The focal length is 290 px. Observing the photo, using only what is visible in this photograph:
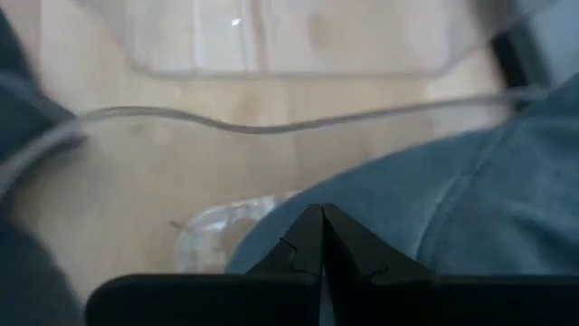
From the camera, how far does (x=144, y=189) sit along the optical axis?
0.158m

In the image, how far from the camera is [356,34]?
0.203 metres

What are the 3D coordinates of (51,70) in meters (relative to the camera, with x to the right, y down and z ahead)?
(-0.136, -0.054, 0.164)

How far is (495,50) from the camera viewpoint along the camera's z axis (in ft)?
0.720

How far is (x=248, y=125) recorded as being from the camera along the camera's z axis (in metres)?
0.176

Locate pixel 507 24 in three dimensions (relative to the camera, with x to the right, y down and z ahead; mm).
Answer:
(170, -110, 227)

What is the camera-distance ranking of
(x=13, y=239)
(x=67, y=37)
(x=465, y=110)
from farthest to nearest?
(x=465, y=110), (x=67, y=37), (x=13, y=239)

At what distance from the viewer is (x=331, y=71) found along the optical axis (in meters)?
0.193

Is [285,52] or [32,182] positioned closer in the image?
[32,182]

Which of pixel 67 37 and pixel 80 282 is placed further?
pixel 67 37

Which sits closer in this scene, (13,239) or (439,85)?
(13,239)

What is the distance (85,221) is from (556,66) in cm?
33.9

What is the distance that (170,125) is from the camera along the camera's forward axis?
169 millimetres

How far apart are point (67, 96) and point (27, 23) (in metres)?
0.051

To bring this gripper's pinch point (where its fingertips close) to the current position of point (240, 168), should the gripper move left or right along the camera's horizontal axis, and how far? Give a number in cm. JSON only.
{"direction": "left", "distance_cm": 4.0}

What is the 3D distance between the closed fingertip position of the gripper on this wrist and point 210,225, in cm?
7.6

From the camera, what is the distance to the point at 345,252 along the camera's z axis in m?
0.071

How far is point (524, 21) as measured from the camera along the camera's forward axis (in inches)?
9.08

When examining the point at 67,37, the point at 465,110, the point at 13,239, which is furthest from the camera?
the point at 465,110

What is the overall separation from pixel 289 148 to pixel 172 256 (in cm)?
8.8

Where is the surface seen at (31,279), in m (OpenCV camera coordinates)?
(-0.125, 0.055, 0.139)

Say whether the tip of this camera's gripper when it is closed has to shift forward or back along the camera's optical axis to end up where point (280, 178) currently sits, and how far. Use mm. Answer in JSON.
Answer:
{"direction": "forward", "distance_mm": 62}

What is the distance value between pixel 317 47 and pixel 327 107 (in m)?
0.043

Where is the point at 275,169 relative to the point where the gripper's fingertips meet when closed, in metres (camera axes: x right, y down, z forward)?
(-0.019, -0.016, 0.063)

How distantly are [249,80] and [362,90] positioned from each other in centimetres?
7.4

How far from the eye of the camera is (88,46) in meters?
0.171
